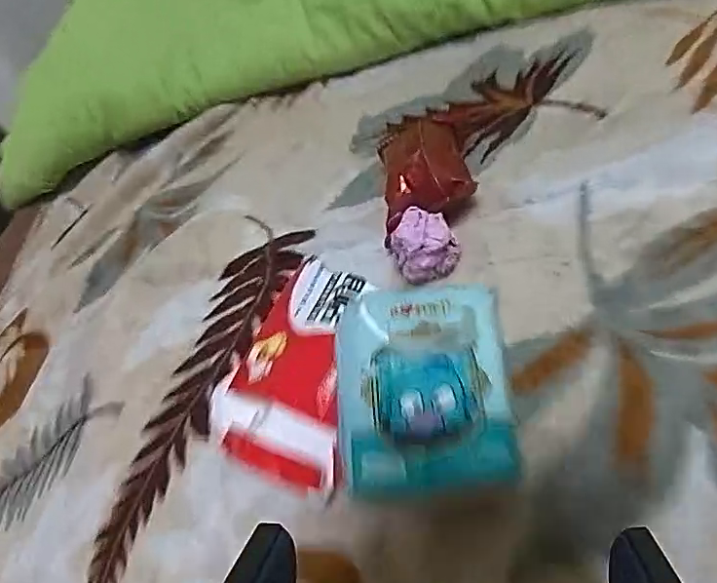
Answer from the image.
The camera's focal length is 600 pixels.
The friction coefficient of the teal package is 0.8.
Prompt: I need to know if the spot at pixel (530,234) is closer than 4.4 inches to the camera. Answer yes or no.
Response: No.

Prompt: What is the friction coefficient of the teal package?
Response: The friction coefficient of the teal package is 0.8.

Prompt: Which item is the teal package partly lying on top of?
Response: The red and white packet

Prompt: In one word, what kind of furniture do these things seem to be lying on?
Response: Bed

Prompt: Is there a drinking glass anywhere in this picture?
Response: No, there is no drinking glass in view.

